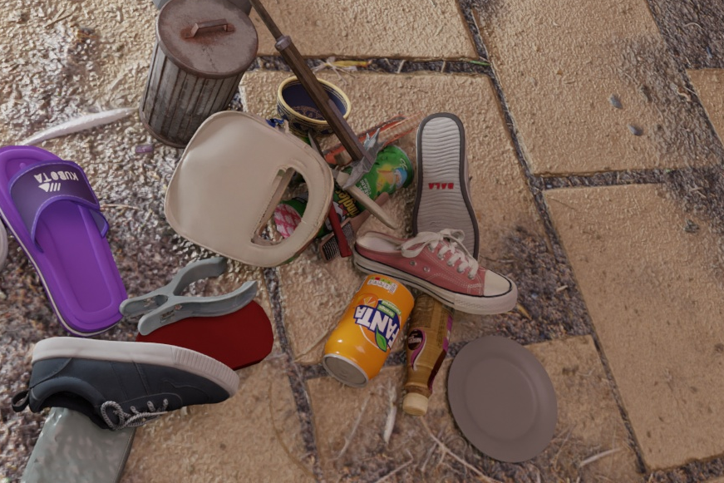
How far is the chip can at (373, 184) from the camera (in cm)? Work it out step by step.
Edge pixels: (277, 233), (411, 163)
Real size across the line of sight ~ 22.2 cm
Size in pixels = sqrt((411 - 277)**2 + (233 - 163)**2) = 151 px
Focal length ~ 760 px
Distance from the camera = focal length * real size / size in pixels = 760 * 22.2 / 151 = 111.7 cm
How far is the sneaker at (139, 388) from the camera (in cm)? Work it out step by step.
Edge pixels: (29, 379), (236, 392)
Real size across the line of sight ~ 22.7 cm
Size in pixels = sqrt((236 - 29)**2 + (392 - 379)**2) = 207 px
Distance from the camera = focal length * real size / size in pixels = 760 * 22.7 / 207 = 83.3 cm
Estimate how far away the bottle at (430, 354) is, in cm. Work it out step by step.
Edge pixels: (434, 299), (411, 415)
Real size across the line of sight ~ 16.3 cm
Size in pixels = sqrt((434 - 411)**2 + (415 - 299)**2) = 118 px
Distance from the camera = focal length * real size / size in pixels = 760 * 16.3 / 118 = 105.0 cm
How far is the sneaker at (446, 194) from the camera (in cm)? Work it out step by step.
Edge pixels: (432, 114), (474, 258)
Real size across the line of sight ~ 23.1 cm
Size in pixels = sqrt((474 - 432)**2 + (258 - 114)**2) = 150 px
Distance from the camera = focal length * real size / size in pixels = 760 * 23.1 / 150 = 117.0 cm
